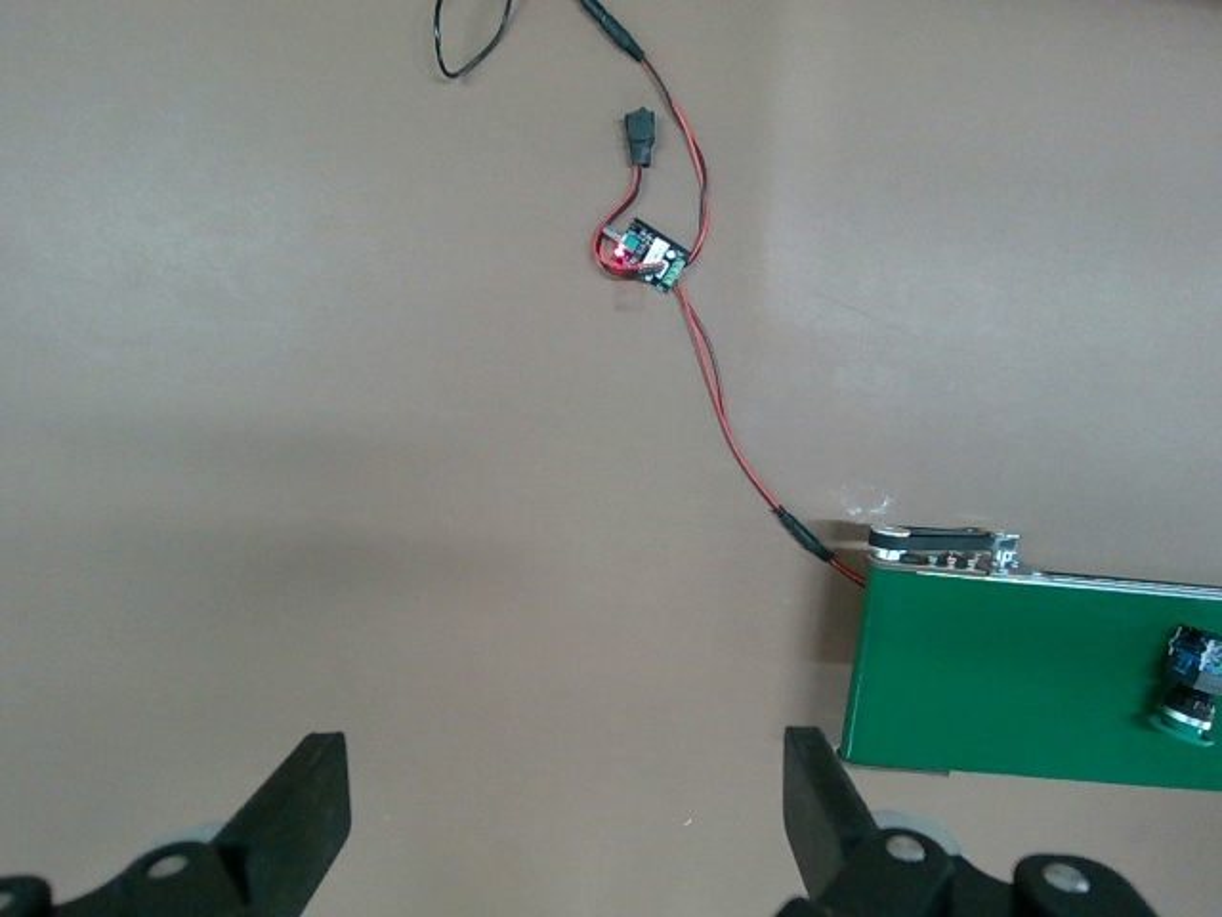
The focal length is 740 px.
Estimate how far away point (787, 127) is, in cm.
54.0
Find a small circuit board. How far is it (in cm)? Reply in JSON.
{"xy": [642, 247], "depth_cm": 54.1}
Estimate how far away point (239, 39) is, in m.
0.520
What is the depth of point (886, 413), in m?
0.574
